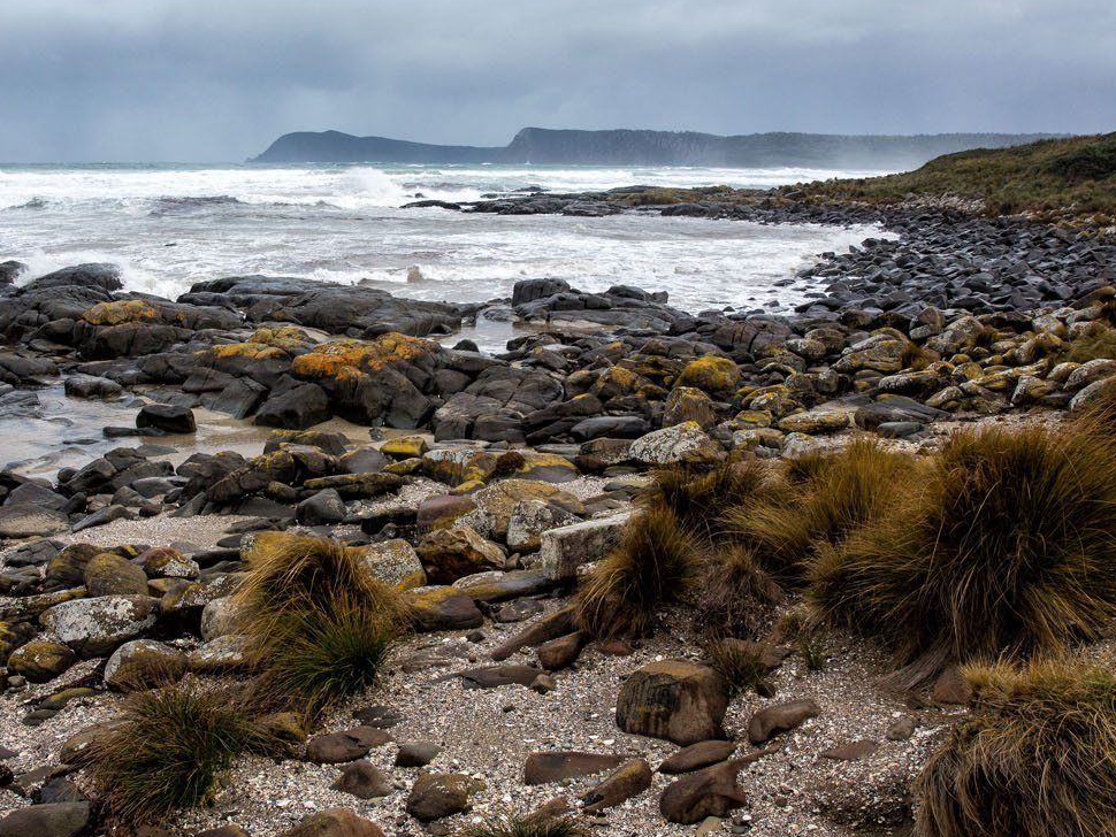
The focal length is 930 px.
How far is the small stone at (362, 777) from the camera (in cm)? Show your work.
Edges: (341, 771), (393, 789)
True size ≈ 21.2 cm
Size in the image = √((393 − 341)² + (789 − 771)²) = 55 px
Depth = focal length × true size ÷ size in the image = 930 × 21.2 ÷ 55 = 358.5 cm
